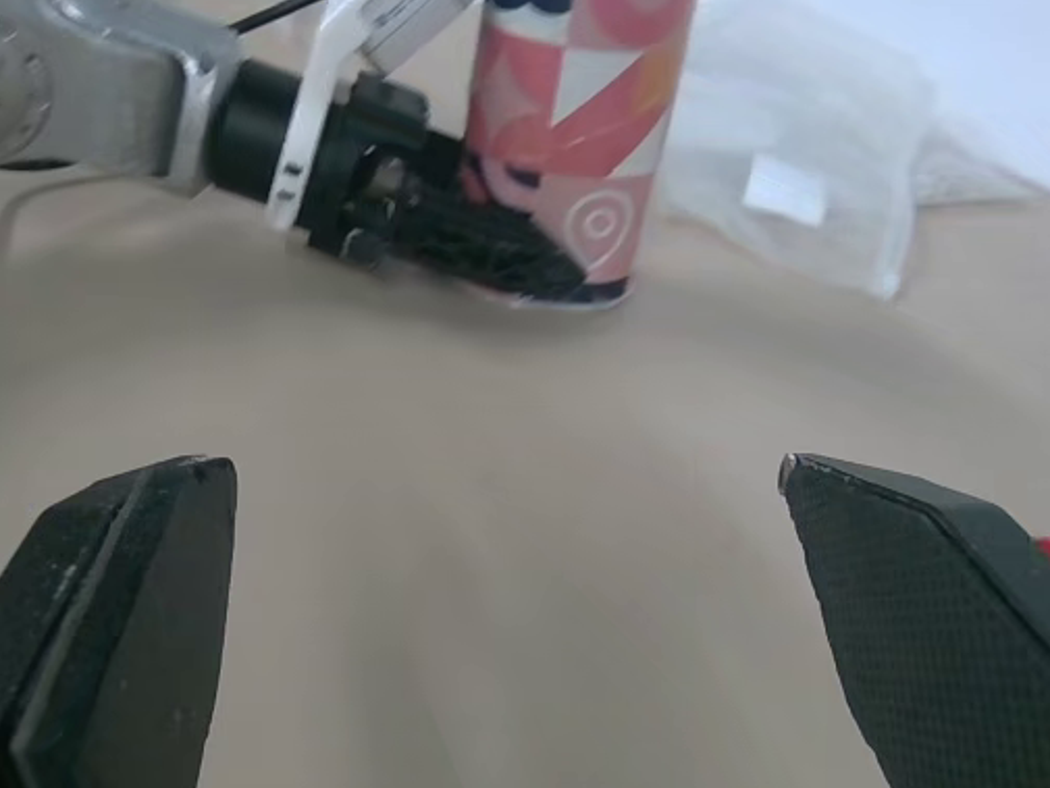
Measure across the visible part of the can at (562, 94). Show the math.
Real span ≈ 6.8 cm
Edge pixels: (472, 81), (670, 110)
Span in pixels = √((670 - 472)² + (110 - 81)²) = 200 px
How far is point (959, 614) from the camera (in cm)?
6.9
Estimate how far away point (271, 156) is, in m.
0.284
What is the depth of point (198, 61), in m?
0.275
